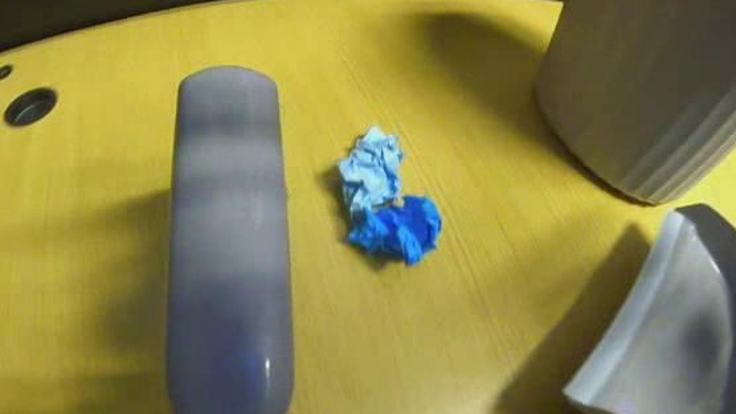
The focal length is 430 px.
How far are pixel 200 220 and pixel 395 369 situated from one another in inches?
5.71

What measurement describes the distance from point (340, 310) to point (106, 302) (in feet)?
0.422

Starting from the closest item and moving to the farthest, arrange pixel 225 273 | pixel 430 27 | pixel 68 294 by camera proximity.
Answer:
pixel 225 273, pixel 68 294, pixel 430 27

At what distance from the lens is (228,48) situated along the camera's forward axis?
13.15 inches

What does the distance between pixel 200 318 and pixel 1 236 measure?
21.1cm

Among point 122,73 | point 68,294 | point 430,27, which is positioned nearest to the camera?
point 68,294

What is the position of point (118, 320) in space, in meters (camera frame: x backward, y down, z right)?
(-0.187, 0.069, -0.128)

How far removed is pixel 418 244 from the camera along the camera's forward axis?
0.754ft

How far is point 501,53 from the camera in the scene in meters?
0.402

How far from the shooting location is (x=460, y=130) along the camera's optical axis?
0.320 m

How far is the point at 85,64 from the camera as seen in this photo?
0.302 meters

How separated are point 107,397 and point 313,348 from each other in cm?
11.0

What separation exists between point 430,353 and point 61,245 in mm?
226

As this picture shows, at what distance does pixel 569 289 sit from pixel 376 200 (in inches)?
5.66

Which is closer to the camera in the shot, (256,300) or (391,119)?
(256,300)

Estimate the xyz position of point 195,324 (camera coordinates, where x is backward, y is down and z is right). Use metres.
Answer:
(-0.097, 0.035, -0.043)

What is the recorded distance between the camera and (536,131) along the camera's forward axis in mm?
338

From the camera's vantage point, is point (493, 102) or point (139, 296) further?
point (493, 102)

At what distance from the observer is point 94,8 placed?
0.298m

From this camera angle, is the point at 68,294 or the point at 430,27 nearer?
the point at 68,294

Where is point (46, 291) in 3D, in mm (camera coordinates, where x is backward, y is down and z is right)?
(-183, 55, -177)

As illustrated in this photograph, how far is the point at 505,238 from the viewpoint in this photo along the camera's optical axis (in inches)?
10.58

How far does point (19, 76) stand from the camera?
284 mm
